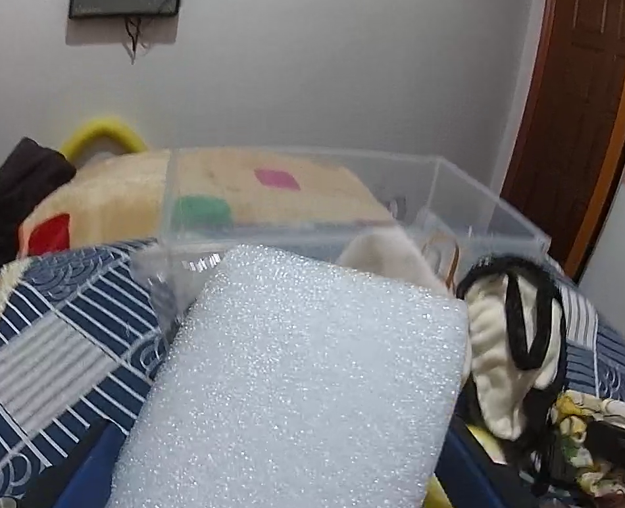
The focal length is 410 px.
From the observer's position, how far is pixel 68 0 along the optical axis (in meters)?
1.05

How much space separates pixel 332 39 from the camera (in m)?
1.54

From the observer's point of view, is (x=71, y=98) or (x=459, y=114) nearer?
(x=71, y=98)

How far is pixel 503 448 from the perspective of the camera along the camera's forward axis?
0.17m

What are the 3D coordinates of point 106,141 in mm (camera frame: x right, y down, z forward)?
(-764, -452, 1360)

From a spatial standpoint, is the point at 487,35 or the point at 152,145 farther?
the point at 487,35

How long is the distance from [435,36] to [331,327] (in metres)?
2.03

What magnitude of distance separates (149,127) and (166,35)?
1.217ft

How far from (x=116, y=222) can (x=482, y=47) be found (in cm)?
206.2

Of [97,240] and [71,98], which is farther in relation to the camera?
[71,98]

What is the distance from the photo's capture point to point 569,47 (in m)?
1.66

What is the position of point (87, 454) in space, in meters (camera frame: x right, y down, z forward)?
(-0.053, 0.046, 0.076)

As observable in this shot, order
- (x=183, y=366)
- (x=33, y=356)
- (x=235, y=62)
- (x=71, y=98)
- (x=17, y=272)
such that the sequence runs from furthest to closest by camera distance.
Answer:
(x=235, y=62) → (x=71, y=98) → (x=17, y=272) → (x=33, y=356) → (x=183, y=366)

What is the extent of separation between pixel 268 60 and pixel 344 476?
1643 mm

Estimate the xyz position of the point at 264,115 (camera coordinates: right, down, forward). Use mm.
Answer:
(-186, -576, 1599)

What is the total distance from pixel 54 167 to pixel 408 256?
30.53 inches

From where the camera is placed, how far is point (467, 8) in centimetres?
168.6

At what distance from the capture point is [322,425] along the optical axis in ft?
0.29

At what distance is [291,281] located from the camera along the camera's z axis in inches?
4.45

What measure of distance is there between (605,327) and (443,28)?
73.26 inches

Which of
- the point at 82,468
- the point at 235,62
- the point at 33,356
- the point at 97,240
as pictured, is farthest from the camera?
the point at 235,62

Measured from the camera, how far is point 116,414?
17.9cm

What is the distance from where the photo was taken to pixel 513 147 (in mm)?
2135
